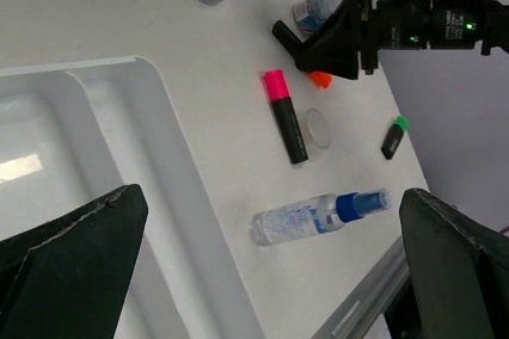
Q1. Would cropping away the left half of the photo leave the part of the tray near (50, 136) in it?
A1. no

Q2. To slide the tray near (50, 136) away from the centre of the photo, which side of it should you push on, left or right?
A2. right

